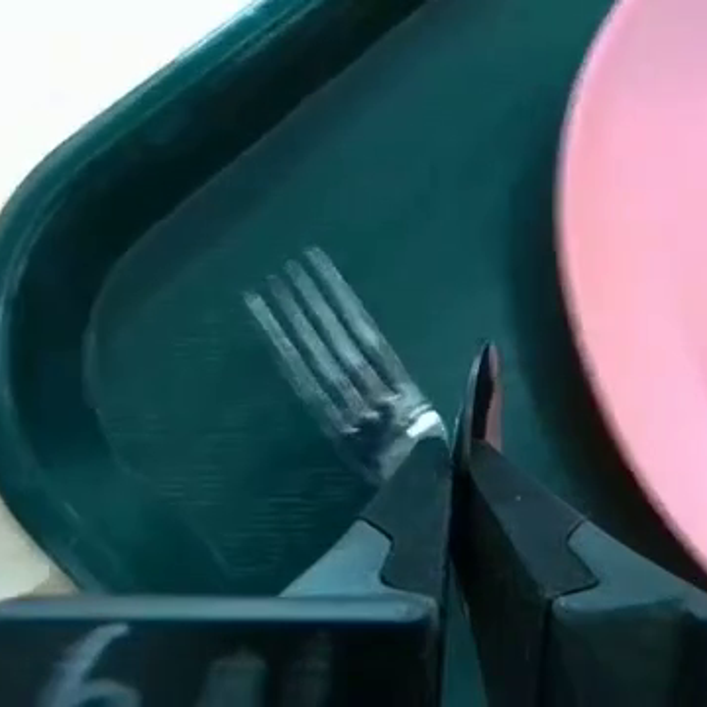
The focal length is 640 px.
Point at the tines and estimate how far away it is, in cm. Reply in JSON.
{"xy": [325, 356], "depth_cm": 17.7}
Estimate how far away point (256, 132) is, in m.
0.184
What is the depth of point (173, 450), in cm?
16.4
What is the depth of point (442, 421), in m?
0.178
